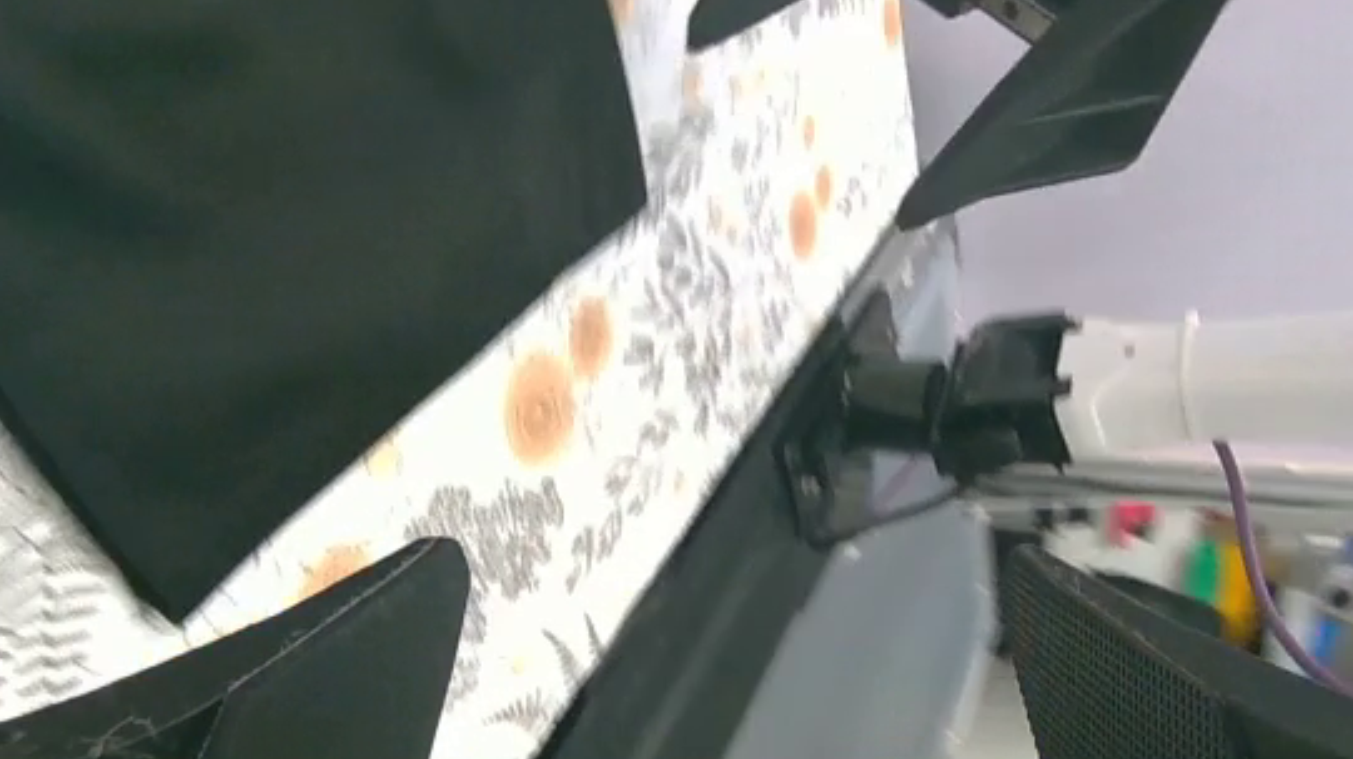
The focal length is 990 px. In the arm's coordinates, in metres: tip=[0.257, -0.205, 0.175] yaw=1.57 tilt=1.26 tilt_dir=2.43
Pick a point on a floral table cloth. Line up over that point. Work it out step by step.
Floral table cloth: at (567, 459)
Where the gripper would land: (109, 500)
Error right in the picture ≈ 0.179 m
Error up in the picture ≈ -0.005 m, after correcting for the viewing angle (in raw pixels, the point is above the landing spot)
Picture right, in the arm's axes = (cos(yaw), sin(yaw)) = (cos(1.57), sin(1.57)) = (0.001, 1.000)
Picture up, in the arm's axes = (-sin(yaw), cos(yaw)) = (-1.000, 0.001)
Move = error right * picture right + error up * picture up = 0.179 * (0.001, 1.000) + (-0.005) * (-1.000, 0.001) = (0.005, 0.179) m
Target = tip + move = (0.257, -0.205) + (0.005, 0.179) = (0.262, -0.026) m
Distance to move = sqrt(0.005^2 + 0.179^2) = 0.179 m
Lined up before moving (within 0.02 m)? 0.179 >= 0.02, so no
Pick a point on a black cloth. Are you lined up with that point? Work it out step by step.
Black cloth: at (294, 108)
Where the gripper would land: (109, 500)
Error right in the picture ≈ 0.045 m
Error up in the picture ≈ 0.095 m
Picture right, in the arm's axes = (cos(yaw), sin(yaw)) = (cos(1.57), sin(1.57)) = (0.001, 1.000)
Picture up, in the arm's axes = (-sin(yaw), cos(yaw)) = (-1.000, 0.001)
Move = error right * picture right + error up * picture up = 0.045 * (0.001, 1.000) + 0.095 * (-1.000, 0.001) = (-0.095, 0.045) m
Target = tip + move = (0.257, -0.205) + (-0.095, 0.045) = (0.162, -0.160) m
Distance to move = sqrt((-0.095)^2 + 0.045^2) = 0.105 m
Lined up (within 0.02 m)? 0.105 >= 0.02, so no
